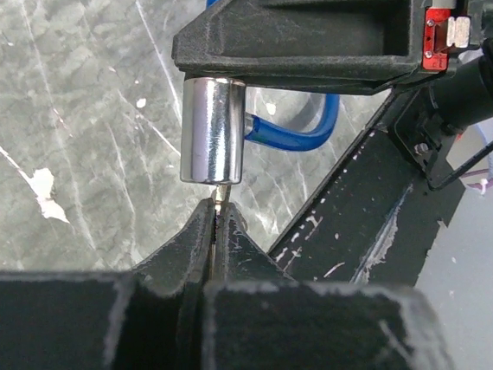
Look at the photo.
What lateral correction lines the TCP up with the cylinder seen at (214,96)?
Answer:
0.2 cm left
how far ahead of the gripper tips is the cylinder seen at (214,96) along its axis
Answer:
2.5 cm
